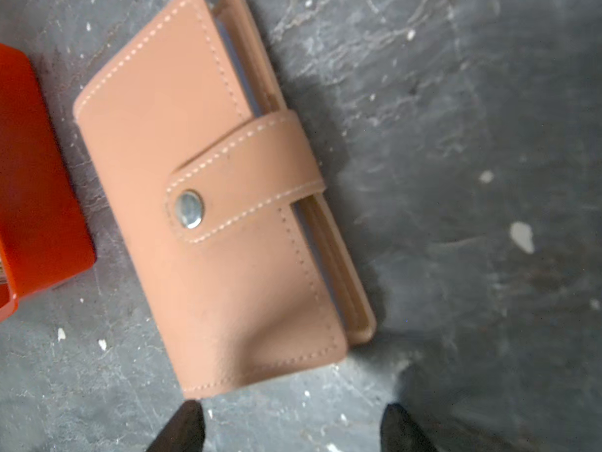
Report the depth value at the pinkish-tan leather-look card holder. -> 9.1 cm
Please, the length of the pinkish-tan leather-look card holder? -> 10.3 cm
